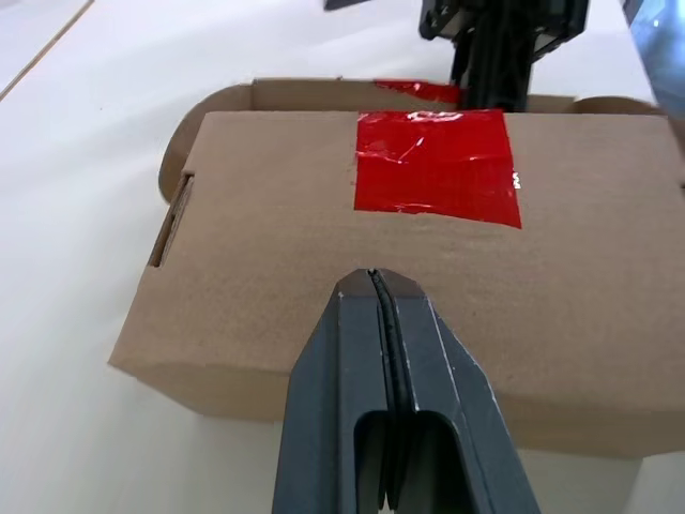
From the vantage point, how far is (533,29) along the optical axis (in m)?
0.155

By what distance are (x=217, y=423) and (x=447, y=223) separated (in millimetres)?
103

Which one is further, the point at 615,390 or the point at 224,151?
the point at 224,151

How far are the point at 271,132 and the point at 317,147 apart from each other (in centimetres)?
1.8

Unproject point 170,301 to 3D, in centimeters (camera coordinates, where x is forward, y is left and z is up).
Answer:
(10.8, 4.4, -1.1)

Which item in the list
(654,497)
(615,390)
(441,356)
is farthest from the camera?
(654,497)

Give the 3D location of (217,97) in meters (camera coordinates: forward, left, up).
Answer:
(0.166, 0.049, 0.064)

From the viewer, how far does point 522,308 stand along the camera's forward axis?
0.099 m

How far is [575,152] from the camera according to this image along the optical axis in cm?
12.1

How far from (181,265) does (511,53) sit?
13.9 centimetres

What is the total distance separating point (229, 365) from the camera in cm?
9.8

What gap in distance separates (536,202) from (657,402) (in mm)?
54

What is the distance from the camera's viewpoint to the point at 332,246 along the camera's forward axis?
0.112 meters

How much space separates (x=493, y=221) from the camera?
111mm

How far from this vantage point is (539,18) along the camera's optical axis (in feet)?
0.501

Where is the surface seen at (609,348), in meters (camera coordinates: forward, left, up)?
(0.093, -0.061, -0.020)

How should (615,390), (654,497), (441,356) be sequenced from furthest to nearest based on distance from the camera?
(654,497) > (615,390) > (441,356)

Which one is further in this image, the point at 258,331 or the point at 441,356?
the point at 258,331

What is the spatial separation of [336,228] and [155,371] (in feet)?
0.195

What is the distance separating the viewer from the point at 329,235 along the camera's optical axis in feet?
0.374

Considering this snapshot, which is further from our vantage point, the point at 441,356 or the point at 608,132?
the point at 608,132

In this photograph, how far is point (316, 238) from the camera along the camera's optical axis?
0.373 feet

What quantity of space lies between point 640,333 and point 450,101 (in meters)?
0.109
